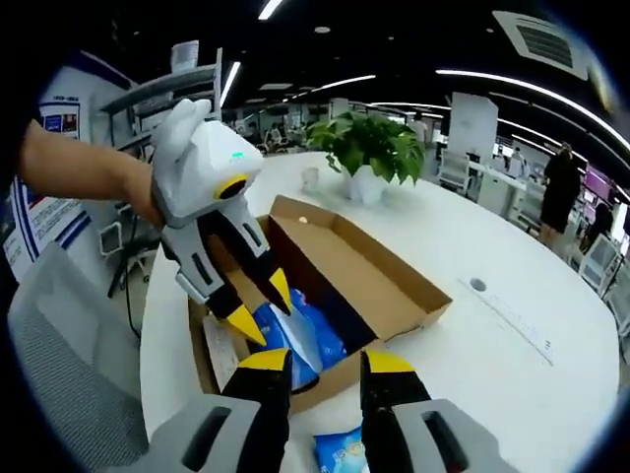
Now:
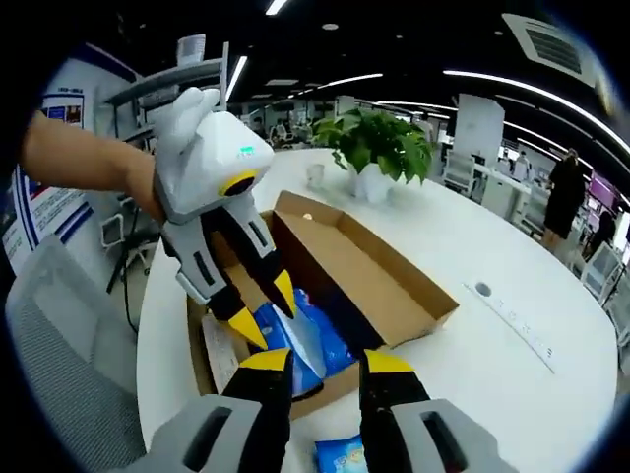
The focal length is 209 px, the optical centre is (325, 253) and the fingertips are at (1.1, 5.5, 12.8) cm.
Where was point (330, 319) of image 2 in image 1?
[325, 316]
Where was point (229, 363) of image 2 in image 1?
[230, 361]
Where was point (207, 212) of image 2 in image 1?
[203, 215]
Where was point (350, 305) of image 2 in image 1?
[344, 303]
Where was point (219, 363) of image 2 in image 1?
[220, 361]
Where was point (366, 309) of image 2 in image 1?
[359, 306]
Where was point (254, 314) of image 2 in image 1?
[253, 314]
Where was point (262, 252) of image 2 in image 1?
[257, 252]
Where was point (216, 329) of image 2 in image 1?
[217, 329]
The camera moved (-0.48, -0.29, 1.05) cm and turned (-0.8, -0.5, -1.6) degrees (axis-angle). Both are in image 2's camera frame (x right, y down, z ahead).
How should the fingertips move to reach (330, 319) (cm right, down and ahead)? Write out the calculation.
Same point in image 1: (325, 316)
Lens distortion: small
With the camera's turn undone = (325, 316) rotated by (0.8, 0.5, 1.6) degrees = (325, 313)
Disparity in y = 313 - 319 = -6 px, too small to triangulate
Depth by eye ≈ 22.0 cm
Right of the camera ≈ 0.5 cm
Down from the camera ≈ 7.2 cm
Offset = (right, down, depth) - fingertips = (0.5, 7.2, 22.0) - (1.1, 5.5, 12.8) = (-0.6, 1.7, 9.2) cm
Between the fingers? no
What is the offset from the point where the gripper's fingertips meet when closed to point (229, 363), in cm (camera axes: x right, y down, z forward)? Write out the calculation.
Same point in image 1: (230, 361)
Lens distortion: too large to triangulate
Depth by eye ≈ 15.5 cm
Right of the camera ≈ -8.6 cm
Down from the camera ≈ 9.9 cm
Offset = (right, down, depth) - fingertips = (-8.6, 9.9, 15.5) - (1.1, 5.5, 12.8) = (-9.7, 4.4, 2.7) cm
Between the fingers? no
